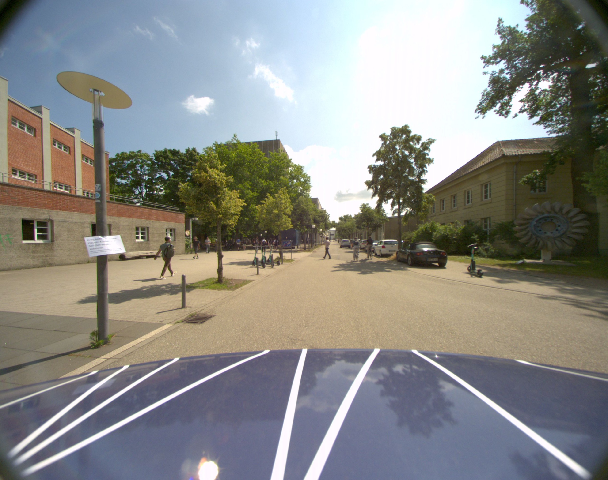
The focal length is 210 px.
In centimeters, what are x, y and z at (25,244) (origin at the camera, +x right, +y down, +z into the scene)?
(-1395, 13, 1067)

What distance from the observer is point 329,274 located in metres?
10.2

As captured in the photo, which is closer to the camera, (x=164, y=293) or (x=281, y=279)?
(x=164, y=293)

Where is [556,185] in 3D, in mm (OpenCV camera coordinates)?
(19401, -4356, 16468)

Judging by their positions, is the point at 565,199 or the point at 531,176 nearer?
the point at 531,176

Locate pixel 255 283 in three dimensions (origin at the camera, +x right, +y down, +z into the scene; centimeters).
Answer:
(-201, 164, 858)

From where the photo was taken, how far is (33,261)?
10.7 m

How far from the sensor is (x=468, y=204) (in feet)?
73.2

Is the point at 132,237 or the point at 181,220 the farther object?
the point at 181,220

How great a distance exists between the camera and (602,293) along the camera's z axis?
19.5 feet

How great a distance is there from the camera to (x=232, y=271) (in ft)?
37.8

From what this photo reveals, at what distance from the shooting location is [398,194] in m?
14.2

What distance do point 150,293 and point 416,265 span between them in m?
12.8

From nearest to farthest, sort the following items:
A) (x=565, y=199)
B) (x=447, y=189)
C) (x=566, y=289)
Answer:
(x=566, y=289)
(x=565, y=199)
(x=447, y=189)

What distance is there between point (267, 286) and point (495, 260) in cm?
1418

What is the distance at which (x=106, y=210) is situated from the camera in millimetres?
14236

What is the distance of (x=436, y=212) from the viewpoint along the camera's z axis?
94.0 ft

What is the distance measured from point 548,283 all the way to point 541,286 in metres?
0.78

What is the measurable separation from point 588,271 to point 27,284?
21885mm

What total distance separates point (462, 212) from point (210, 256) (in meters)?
26.4

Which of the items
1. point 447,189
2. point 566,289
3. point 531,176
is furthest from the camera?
point 447,189

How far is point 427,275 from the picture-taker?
354 inches

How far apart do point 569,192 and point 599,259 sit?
236 inches
